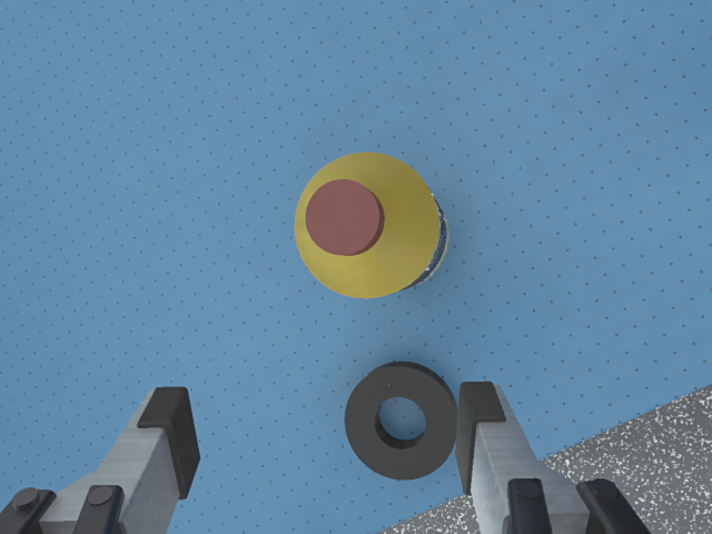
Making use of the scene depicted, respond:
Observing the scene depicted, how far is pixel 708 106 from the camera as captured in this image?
0.316m

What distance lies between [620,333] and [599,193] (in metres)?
0.085

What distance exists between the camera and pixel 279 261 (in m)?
0.372

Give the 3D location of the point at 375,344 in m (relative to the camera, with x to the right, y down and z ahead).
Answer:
(0.013, 0.051, 0.358)

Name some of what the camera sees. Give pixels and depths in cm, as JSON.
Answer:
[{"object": "bottle", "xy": [365, 225], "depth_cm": 21.3}]

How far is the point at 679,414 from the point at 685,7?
2.830 ft

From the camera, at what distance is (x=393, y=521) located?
14.01 inches

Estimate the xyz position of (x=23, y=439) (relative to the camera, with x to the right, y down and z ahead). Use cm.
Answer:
(-25.3, 13.2, 41.7)

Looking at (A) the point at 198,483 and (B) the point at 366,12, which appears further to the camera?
(A) the point at 198,483

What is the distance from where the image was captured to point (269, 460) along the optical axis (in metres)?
0.374

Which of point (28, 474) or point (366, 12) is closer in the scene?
point (366, 12)

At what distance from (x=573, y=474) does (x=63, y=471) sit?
894mm

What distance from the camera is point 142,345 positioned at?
395 mm

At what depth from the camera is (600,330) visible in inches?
12.94

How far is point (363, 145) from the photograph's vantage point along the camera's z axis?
0.360 m

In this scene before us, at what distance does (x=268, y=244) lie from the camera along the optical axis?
0.374m

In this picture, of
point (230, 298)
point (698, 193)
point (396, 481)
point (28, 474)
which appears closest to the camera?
point (698, 193)

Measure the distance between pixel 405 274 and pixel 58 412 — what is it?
313 mm
